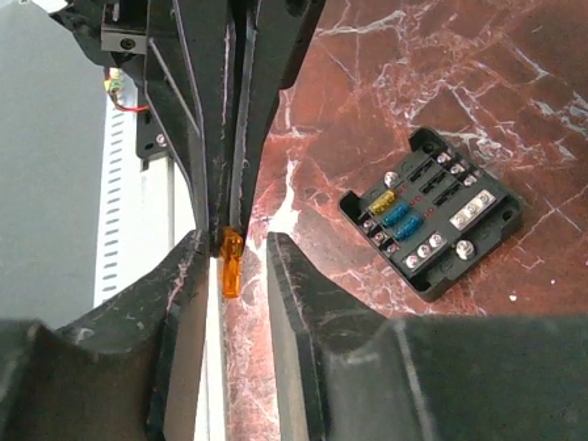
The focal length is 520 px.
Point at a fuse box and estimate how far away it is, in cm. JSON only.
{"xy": [437, 214], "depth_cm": 33.4}
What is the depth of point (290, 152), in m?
0.437
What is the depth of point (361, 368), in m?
0.042
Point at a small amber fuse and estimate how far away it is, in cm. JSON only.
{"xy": [232, 240], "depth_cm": 15.4}
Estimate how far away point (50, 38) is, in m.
0.688
